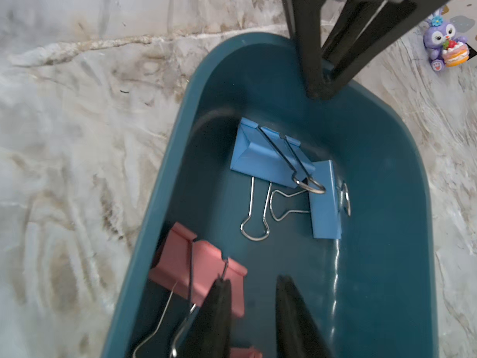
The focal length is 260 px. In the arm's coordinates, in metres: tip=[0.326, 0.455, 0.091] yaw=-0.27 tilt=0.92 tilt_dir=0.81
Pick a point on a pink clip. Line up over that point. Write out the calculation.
Pink clip: pixel (171, 273)
Spot straight below the gripper: (207, 273)
Error right in the picture ≈ -0.019 m
Error up in the picture ≈ 0.002 m
Picture right, in the arm's axes = (cos(yaw), sin(yaw)) = (cos(-0.27), sin(-0.27)) = (0.964, -0.267)
Picture up, in the arm's axes = (-sin(yaw), cos(yaw)) = (0.267, 0.964)
Move = error right × picture right + error up × picture up = -0.019 × (0.964, -0.267) + 0.002 × (0.267, 0.964) = (-0.018, 0.007) m
Target = tip + move = (0.326, 0.455) + (-0.018, 0.007) = (0.308, 0.462) m
Length of the move = √((-0.018)² + 0.007²) = 0.019 m
Already lined up (within 0.02 m)? 0.019 < 0.02, so yes
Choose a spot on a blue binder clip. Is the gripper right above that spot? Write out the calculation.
Blue binder clip: pixel (269, 156)
Spot straight below the gripper: (207, 273)
Error right in the picture ≈ 0.031 m
Error up in the picture ≈ 0.059 m
Picture right, in the arm's axes = (cos(yaw), sin(yaw)) = (cos(-0.27), sin(-0.27)) = (0.964, -0.267)
Picture up, in the arm's axes = (-sin(yaw), cos(yaw)) = (0.267, 0.964)
Move = error right × picture right + error up × picture up = 0.031 × (0.964, -0.267) + 0.059 × (0.267, 0.964) = (0.046, 0.049) m
Target = tip + move = (0.326, 0.455) + (0.046, 0.049) = (0.372, 0.504) m
Length of the move = √(0.046² + 0.049²) = 0.067 m
Lined up (within 0.02 m)? 0.067 ≥ 0.02, so no
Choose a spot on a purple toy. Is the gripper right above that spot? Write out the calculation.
Purple toy: pixel (441, 32)
Spot straight below the gripper: (207, 273)
Error right in the picture ≈ 0.305 m
Error up in the picture ≈ 0.257 m
Picture right, in the arm's axes = (cos(yaw), sin(yaw)) = (cos(-0.27), sin(-0.27)) = (0.964, -0.267)
Picture up, in the arm's axes = (-sin(yaw), cos(yaw)) = (0.267, 0.964)
Move = error right × picture right + error up × picture up = 0.305 × (0.964, -0.267) + 0.257 × (0.267, 0.964) = (0.363, 0.166) m
Target = tip + move = (0.326, 0.455) + (0.363, 0.166) = (0.689, 0.621) m
Length of the move = √(0.363² + 0.166²) = 0.399 m
Lined up (within 0.02 m)? 0.399 ≥ 0.02, so no
